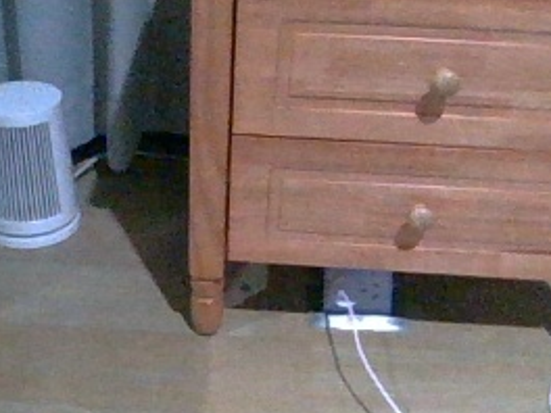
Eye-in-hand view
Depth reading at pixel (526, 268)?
0.850 metres

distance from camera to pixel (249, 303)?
1.003 metres

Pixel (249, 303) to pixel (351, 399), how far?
0.198 metres

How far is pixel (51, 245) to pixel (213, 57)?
0.439 metres

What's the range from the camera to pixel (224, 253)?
0.853 metres

